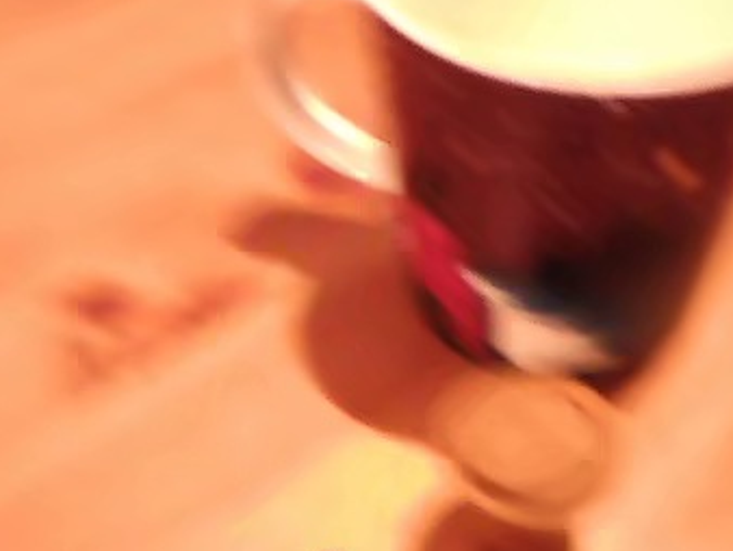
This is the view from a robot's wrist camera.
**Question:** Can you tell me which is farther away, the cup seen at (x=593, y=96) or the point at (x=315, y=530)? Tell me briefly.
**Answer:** The point at (x=315, y=530), by depth.

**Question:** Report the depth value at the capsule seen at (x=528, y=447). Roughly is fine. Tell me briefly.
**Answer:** I'd say 15 centimetres.

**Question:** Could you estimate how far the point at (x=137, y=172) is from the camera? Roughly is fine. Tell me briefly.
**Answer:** The camera is 26 centimetres from the point at (x=137, y=172).

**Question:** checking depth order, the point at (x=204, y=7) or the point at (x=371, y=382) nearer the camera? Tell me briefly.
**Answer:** The point at (x=371, y=382) is closer.

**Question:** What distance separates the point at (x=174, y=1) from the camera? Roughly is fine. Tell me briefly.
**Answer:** About 32 centimetres.

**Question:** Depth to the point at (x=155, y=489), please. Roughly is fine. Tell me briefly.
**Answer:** It's about 19 centimetres away.

